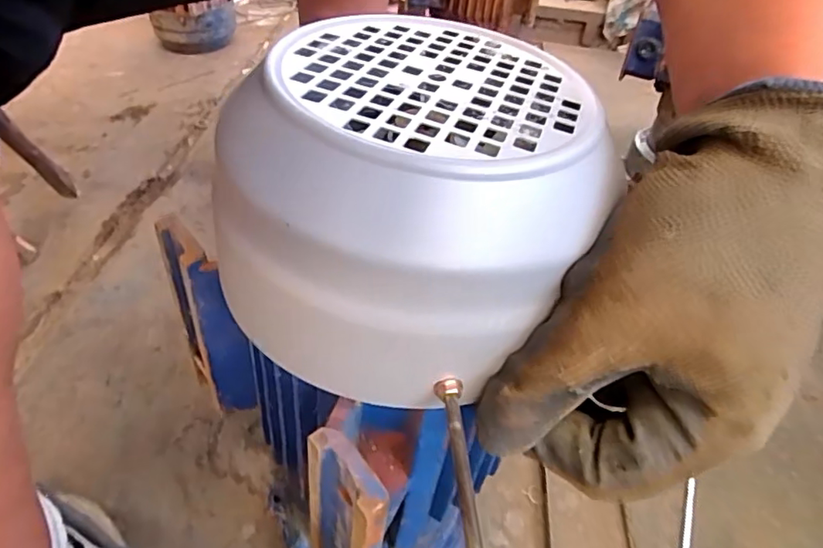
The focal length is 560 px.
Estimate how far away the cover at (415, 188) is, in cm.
22.5
